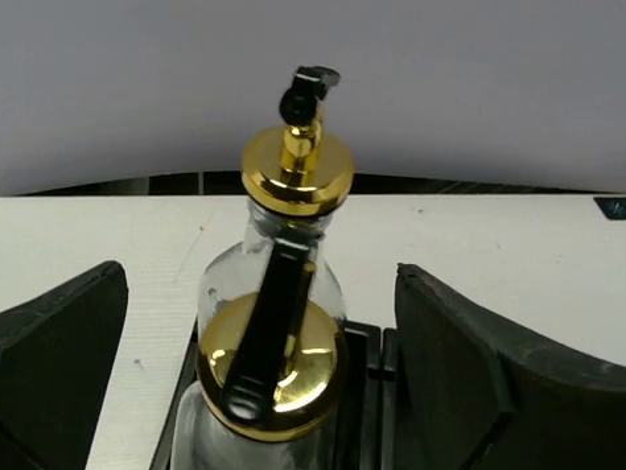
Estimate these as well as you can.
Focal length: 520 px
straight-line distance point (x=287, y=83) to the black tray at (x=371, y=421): 11.7 in.
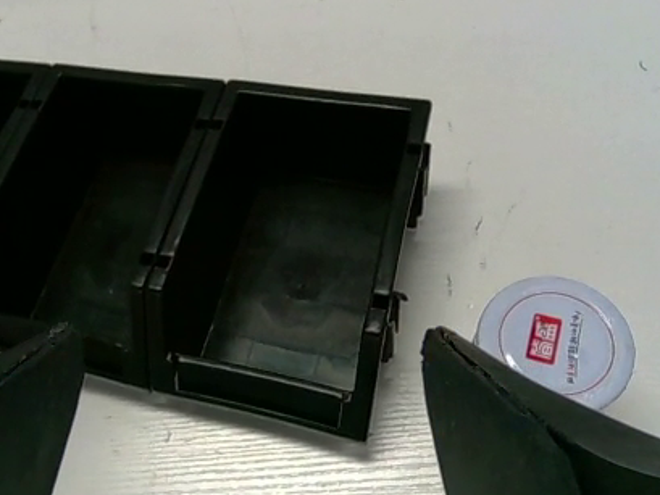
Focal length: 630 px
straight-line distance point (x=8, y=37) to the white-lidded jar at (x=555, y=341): 20.0 in.
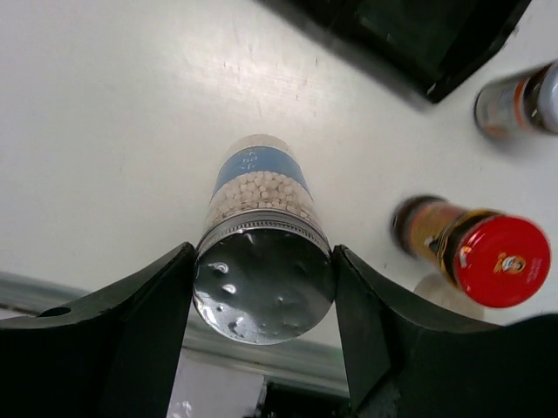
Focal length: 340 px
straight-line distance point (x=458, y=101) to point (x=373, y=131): 3.6 in.
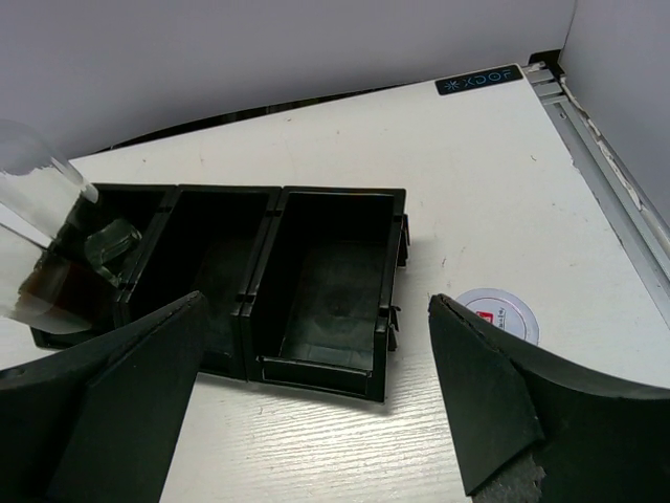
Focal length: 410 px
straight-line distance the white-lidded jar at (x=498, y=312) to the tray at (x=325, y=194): 7.5 in.
